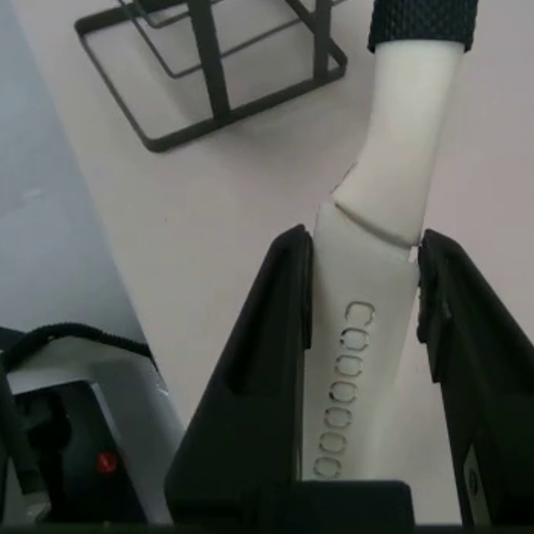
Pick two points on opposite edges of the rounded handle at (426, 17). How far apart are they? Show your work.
True size: about 2.0 cm
Edges: (372, 17), (475, 17)
Apparent size = 475 - 372 = 103 px
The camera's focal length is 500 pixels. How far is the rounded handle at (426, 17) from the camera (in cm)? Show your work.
Distance from the camera = focal length * true size / apparent size = 500 * 2.0 / 103 = 9.7 cm
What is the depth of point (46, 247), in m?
1.052
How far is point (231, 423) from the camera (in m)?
0.071
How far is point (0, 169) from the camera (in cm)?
111.7
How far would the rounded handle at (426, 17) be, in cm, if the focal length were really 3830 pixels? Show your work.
Distance from the camera = focal length * true size / apparent size = 3830 * 2.0 / 103 = 74.4 cm
